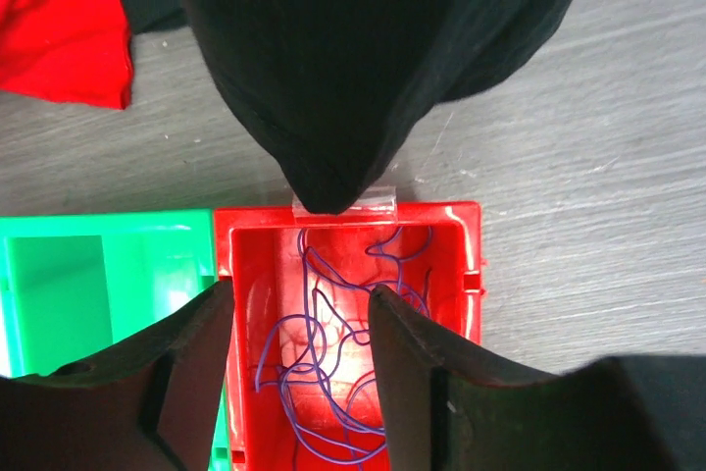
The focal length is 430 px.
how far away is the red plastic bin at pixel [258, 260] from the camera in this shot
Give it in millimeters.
234
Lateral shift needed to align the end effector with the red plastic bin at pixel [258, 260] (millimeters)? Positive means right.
-23
